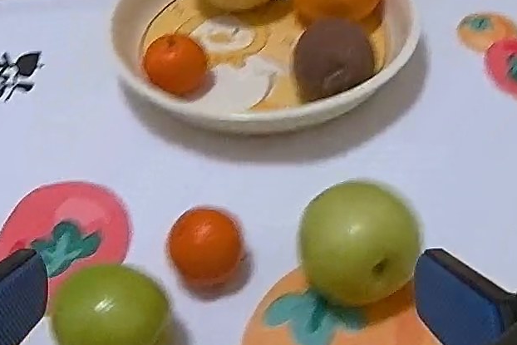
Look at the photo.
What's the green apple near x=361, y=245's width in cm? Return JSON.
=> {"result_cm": 5.2}
